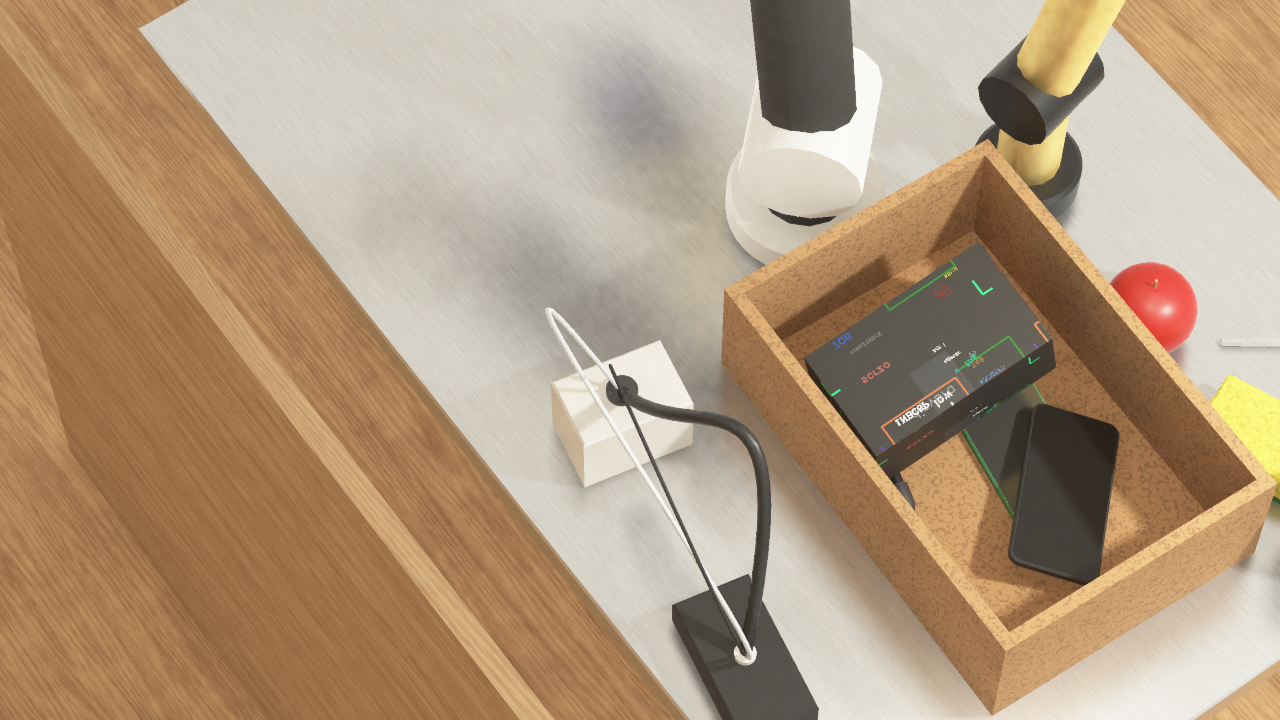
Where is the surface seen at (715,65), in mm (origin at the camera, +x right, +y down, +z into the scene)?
(65, -255, 3122)

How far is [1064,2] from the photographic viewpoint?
2775mm

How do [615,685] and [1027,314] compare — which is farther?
[615,685]

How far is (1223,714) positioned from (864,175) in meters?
0.856

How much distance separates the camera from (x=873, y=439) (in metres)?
2.838

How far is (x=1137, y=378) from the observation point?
9.479 ft

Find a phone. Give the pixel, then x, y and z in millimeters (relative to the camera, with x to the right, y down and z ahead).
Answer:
(1064, 494), at (340, 108, 2884)

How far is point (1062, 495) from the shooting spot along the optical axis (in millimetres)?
2883

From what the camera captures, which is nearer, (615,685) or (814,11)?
(814,11)

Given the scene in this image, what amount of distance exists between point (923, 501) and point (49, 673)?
3.379 ft

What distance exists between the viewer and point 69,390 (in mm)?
3444

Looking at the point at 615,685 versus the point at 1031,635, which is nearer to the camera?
the point at 1031,635

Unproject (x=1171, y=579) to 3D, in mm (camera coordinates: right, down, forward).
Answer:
(416, 172, 2815)

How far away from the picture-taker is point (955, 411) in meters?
2.853

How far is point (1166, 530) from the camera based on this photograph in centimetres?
289.5

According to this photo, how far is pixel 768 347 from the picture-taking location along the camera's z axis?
284.6 cm

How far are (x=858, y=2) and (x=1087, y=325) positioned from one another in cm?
40.5

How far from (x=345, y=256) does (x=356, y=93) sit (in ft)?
0.540
